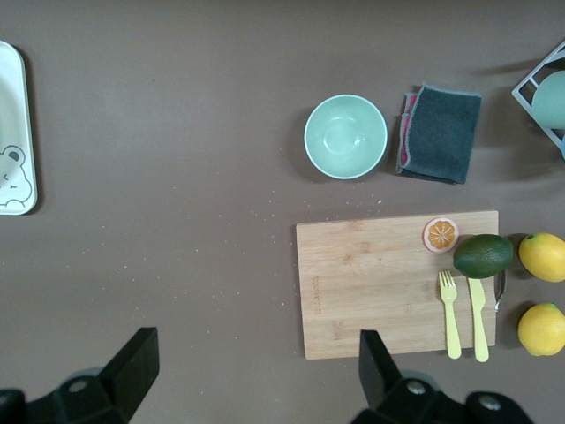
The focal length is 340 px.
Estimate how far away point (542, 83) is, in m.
0.47
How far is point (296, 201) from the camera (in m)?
0.56
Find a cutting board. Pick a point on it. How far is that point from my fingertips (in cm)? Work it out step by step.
Where the fingertips would meet: at (262, 337), depth ~ 16.4 cm
Cutting board: at (367, 271), depth ~ 56.2 cm
Ahead = object depth - fingertip depth = 56.2 - 16.4 = 39.8 cm
Right of the fingertips ~ 14.7 cm
Down from the fingertips ~ 3.6 cm
Distance = sqrt(ahead**2 + right**2 + down**2) = sqrt(39.8**2 + 14.7**2 + 3.6**2) = 42.6 cm
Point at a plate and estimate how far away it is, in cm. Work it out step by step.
Pixel: (18, 189)
Edge pixels: (18, 53), (18, 214)
Apparent span = 214 - 53 = 161 px
Real span ~ 25.4 cm
Distance from the camera = focal length * real span / apparent span = 340 * 25.4 / 161 = 53.6 cm
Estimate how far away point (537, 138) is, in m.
0.54
